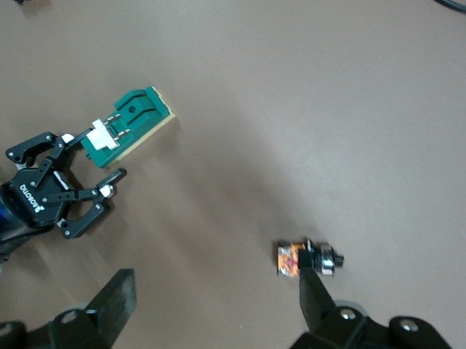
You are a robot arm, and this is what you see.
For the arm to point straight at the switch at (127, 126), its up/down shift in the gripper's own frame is 99 mm up.
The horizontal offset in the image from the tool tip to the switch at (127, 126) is 121 mm to the left.
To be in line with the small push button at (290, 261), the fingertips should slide 79 mm to the right.
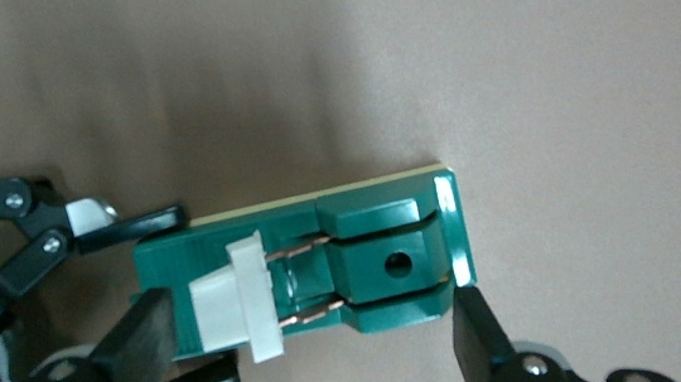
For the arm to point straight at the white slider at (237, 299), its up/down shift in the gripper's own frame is 8 mm up.
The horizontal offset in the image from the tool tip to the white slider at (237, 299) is 22 mm to the left.
